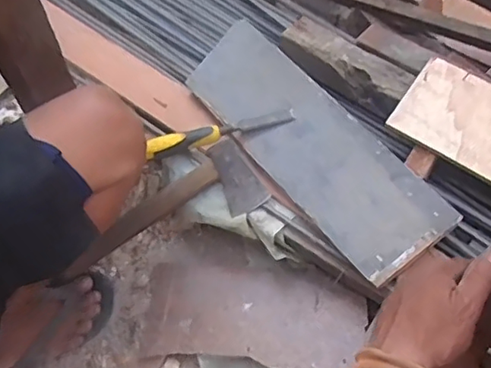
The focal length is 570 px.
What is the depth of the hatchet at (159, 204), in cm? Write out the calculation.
Endpoints: (52, 285), (246, 159)
True size: about 34.8 cm
Apparent size = sqrt((246 - 52)^2 + (285 - 159)^2) = 231 px
Depth = focal length * true size / apparent size = 570 * 34.8 / 231 = 85.9 cm
